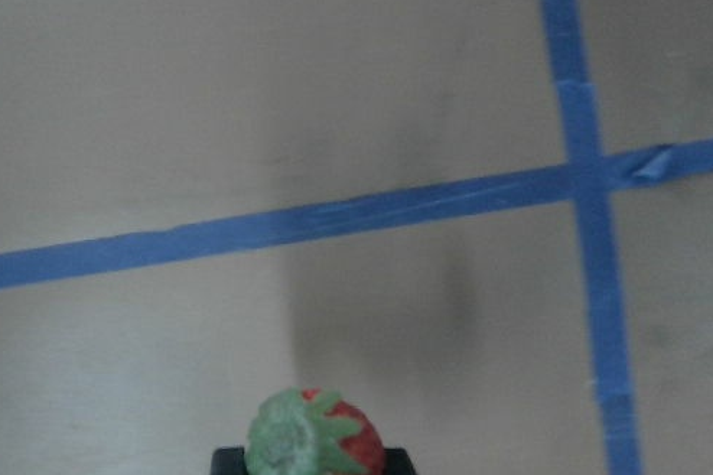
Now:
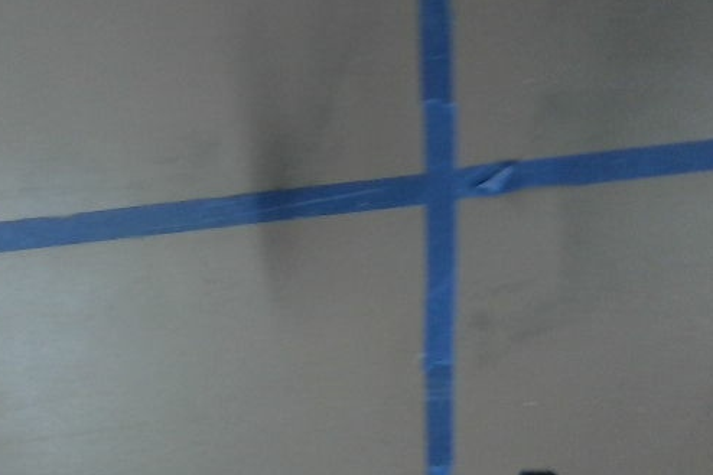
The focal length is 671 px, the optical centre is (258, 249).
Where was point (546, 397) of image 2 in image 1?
out of view
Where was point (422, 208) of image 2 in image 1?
[569, 204]
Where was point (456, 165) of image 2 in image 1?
[603, 152]
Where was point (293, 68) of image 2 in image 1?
[412, 56]
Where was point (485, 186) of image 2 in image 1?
[641, 175]
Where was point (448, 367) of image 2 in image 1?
[626, 397]
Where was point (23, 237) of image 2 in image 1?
[122, 256]
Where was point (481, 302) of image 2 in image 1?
[652, 314]
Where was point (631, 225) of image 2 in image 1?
out of view
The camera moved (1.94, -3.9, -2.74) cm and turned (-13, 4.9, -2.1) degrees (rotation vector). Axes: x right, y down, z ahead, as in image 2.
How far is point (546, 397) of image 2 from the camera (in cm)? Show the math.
In image 1: out of view, so can't triangulate
Depth: about 23.2 cm
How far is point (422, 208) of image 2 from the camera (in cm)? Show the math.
In image 1: (569, 204)
Lens distortion: small
Without the rotation = (569, 204) rotated by (13, -4.9, 2.1) degrees = (516, 61)
Shift in y = 61 - 208 = -147 px
Pixels from centre = 61 - 249 = -188 px
Depth = (focal length * move down - pixels from centre * move ahead) / shift = (671 * (-3.9) - (-188) * (-2.74)) / (-147) = (-2616.9 - 515.12) / (-147) = -3132.02 / (-147) = 21.3 cm
